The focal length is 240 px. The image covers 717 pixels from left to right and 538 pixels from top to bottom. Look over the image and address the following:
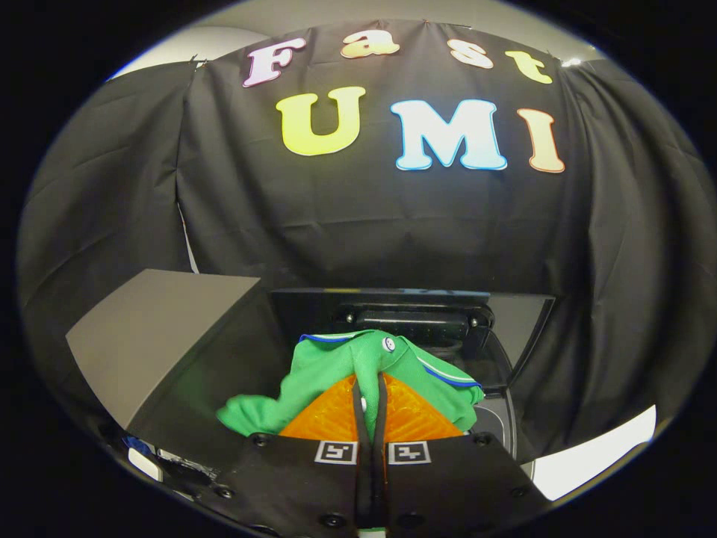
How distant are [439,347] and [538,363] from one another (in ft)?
2.956

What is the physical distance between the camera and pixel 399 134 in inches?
26.49

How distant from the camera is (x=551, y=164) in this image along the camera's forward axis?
22.09 inches

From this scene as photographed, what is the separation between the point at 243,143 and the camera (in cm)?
73.0

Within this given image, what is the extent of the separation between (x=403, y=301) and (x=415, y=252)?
568 mm

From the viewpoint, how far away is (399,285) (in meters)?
0.875

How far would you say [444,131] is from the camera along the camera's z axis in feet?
2.030

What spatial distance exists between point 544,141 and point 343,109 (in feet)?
2.317

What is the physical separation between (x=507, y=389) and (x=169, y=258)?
115.0 cm

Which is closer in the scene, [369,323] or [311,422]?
[311,422]

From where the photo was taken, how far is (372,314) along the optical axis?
28.2 centimetres

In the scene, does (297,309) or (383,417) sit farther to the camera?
(297,309)

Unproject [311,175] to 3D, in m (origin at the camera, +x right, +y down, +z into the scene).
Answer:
(-0.169, -0.373, 0.790)

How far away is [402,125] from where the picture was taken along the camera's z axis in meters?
0.653

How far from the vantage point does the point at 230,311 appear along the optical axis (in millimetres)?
266

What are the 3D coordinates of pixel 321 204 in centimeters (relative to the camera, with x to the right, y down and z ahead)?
(-13.1, -25.9, 82.4)

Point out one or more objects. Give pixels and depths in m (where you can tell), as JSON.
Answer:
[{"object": "washing machine", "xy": [205, 389], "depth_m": 0.201}, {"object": "grey slanted panel", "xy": [152, 336]}, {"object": "green garment", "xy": [369, 366], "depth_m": 0.125}]
